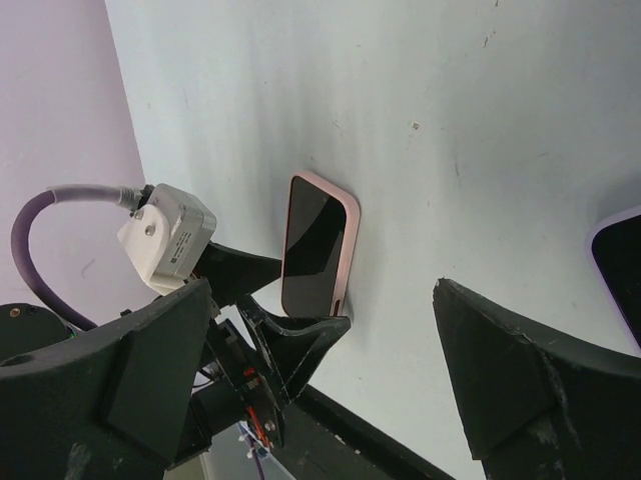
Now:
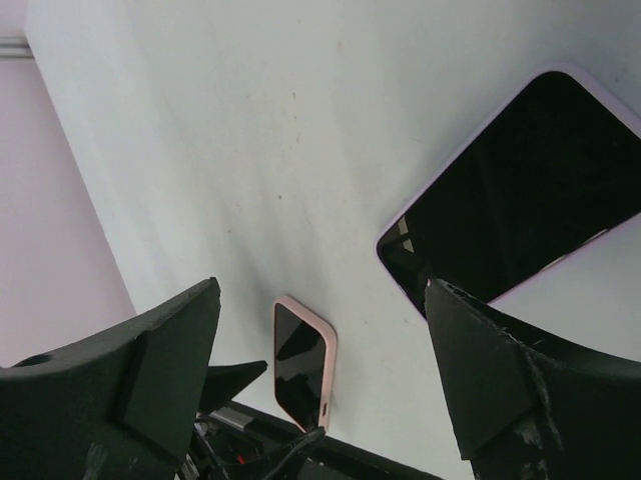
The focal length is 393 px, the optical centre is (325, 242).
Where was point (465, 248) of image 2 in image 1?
out of view
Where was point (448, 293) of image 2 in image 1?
on the gripper
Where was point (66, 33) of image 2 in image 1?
out of view
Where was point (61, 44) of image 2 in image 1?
out of view
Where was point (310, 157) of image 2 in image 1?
[503, 73]
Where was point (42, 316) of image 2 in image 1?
[52, 208]
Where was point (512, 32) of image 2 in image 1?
out of view
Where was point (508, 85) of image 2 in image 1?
out of view
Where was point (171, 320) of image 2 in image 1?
on the gripper
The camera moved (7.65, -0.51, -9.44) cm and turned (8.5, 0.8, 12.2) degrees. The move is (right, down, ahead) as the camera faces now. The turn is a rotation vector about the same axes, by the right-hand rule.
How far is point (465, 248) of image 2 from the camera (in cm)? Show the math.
In image 1: out of view, so can't triangulate
Depth by eye ≈ 21.3 cm
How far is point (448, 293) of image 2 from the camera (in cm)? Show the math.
In image 1: it moves with the camera, so can't triangulate
Depth by eye ≈ 12.2 cm
